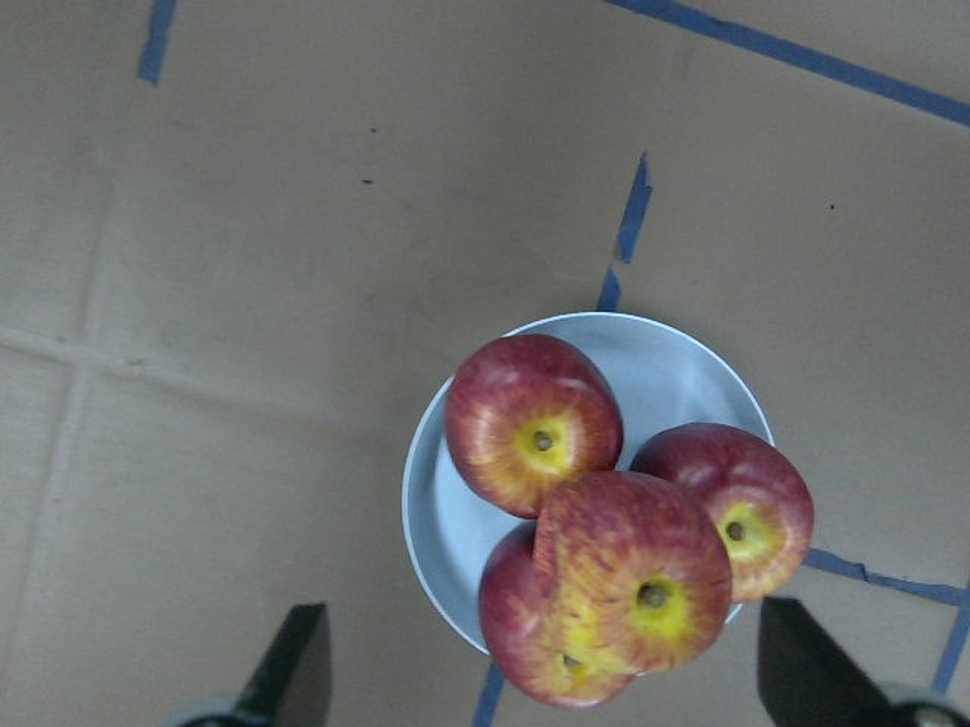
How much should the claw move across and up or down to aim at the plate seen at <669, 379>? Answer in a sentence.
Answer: To aim the arm at the plate seen at <669, 379>, jog it 3.0 in to the right and 1.3 in up.
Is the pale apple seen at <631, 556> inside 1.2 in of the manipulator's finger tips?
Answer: no
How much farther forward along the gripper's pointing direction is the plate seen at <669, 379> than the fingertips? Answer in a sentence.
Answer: The axial distance from the jaws to the plate seen at <669, 379> is 7.4 in.
